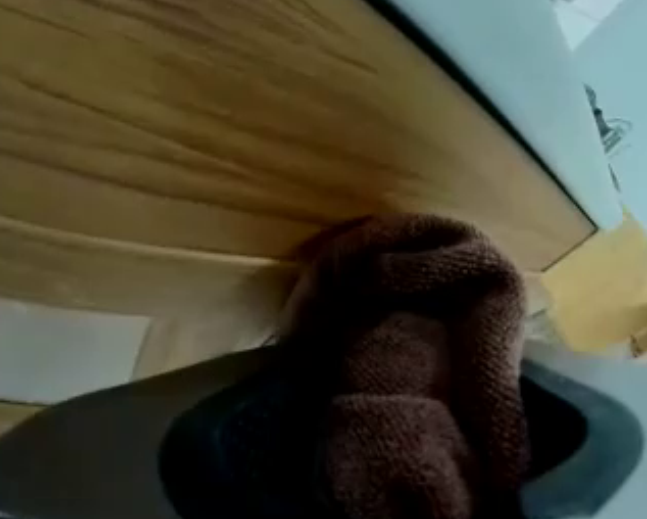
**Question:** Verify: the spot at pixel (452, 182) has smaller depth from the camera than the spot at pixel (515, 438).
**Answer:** No

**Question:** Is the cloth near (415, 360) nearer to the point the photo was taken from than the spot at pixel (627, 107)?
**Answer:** Yes

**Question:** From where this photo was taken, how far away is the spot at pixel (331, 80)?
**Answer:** The estimated depth of the spot at pixel (331, 80) from the camera is 72 mm.

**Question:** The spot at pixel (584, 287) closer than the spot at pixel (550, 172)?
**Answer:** No

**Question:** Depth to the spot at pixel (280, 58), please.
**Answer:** By my estimate, the spot at pixel (280, 58) is 64 mm from the camera.

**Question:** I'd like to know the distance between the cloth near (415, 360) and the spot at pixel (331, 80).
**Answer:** The real-world distance between the cloth near (415, 360) and the spot at pixel (331, 80) is approximately 83 mm.

